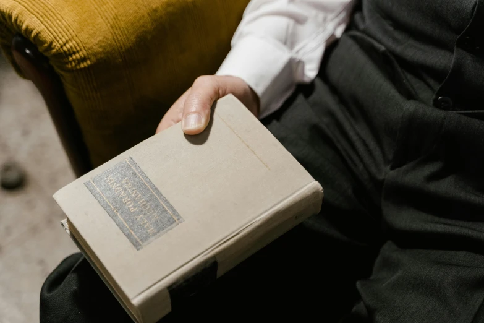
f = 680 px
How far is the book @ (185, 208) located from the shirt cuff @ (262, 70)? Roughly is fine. 8 inches
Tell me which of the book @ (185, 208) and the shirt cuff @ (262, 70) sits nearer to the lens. the book
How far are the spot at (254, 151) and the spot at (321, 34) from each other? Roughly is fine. 8 inches
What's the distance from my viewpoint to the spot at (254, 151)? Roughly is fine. 23 inches
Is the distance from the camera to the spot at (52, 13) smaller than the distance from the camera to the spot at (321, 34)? yes
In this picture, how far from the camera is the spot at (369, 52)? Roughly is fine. 28 inches
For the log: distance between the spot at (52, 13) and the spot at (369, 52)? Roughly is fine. 12 inches
